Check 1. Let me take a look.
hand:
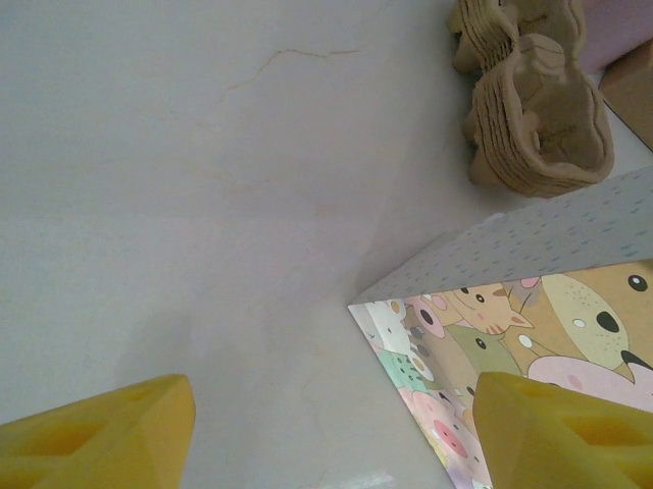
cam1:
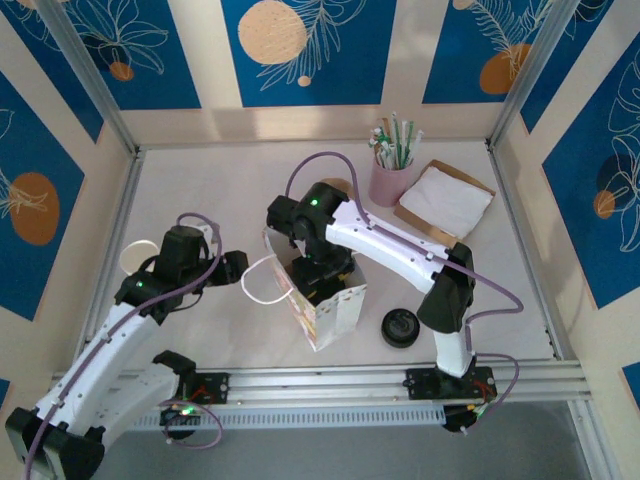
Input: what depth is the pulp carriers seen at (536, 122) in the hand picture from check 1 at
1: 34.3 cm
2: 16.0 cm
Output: 1
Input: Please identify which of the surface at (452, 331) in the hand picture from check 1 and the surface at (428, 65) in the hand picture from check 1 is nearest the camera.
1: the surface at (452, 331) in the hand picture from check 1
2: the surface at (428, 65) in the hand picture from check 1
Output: 1
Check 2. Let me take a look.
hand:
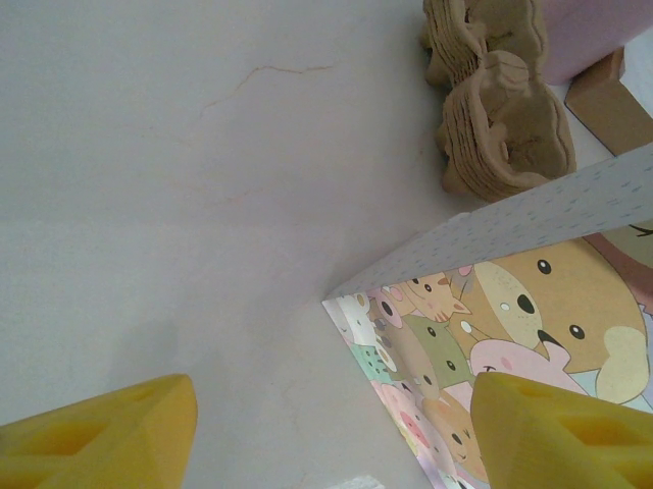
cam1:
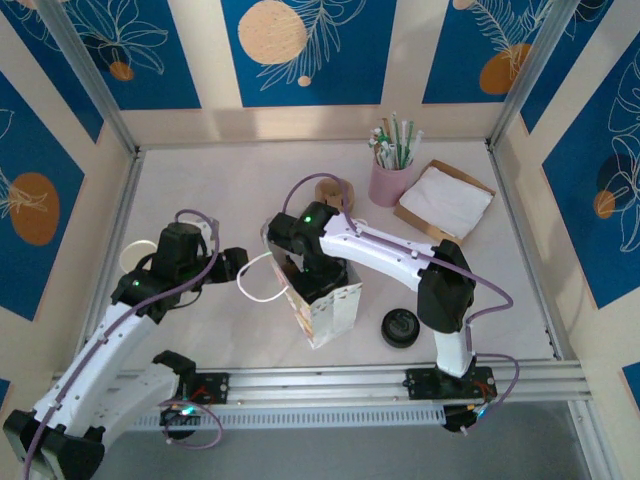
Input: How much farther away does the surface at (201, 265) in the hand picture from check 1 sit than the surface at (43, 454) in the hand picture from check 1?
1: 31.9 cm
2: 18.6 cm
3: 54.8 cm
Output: 2
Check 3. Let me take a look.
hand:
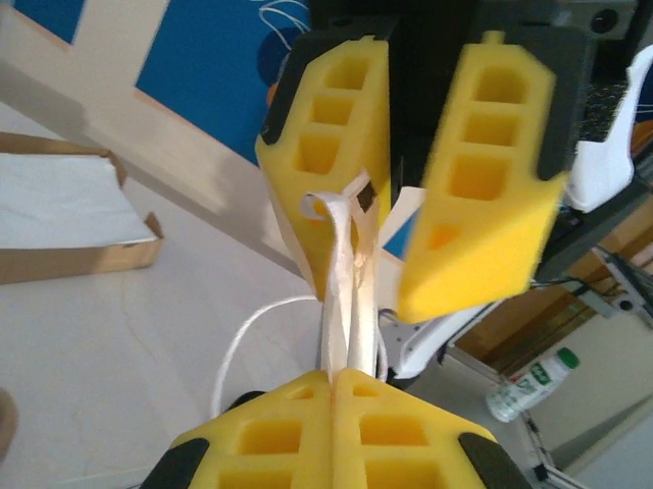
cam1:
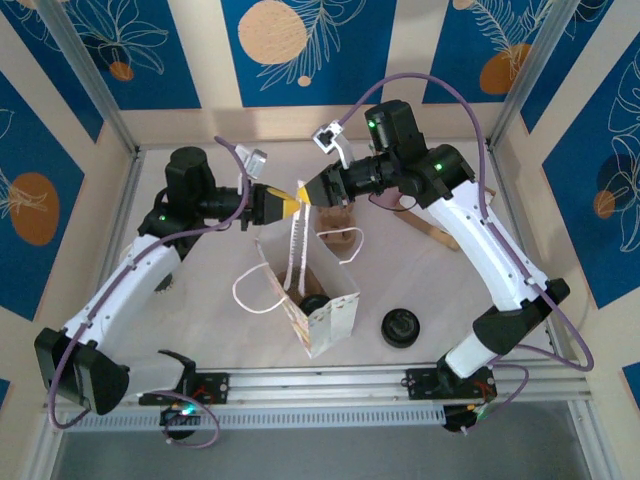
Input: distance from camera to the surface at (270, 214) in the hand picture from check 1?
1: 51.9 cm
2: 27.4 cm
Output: 2
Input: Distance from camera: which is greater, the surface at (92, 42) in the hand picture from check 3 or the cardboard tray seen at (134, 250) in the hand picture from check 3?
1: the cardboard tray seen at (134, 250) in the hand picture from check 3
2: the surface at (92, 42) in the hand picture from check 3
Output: 2
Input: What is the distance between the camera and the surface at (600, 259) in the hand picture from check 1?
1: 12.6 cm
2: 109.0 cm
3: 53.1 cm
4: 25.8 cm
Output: 1
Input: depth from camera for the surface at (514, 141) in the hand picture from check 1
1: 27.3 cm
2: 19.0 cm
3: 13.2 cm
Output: 1
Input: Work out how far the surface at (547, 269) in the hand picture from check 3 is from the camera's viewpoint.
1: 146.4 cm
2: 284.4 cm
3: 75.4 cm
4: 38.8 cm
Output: 4
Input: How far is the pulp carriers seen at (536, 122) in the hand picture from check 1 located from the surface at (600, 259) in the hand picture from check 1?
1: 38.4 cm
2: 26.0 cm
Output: 2
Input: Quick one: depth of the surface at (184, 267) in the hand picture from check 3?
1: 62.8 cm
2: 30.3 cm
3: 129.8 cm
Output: 1
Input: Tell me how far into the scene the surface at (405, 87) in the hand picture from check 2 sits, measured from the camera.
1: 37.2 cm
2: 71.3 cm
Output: 1
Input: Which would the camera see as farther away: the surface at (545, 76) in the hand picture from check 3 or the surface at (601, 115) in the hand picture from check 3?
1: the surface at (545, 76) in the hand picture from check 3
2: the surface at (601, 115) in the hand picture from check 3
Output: 2
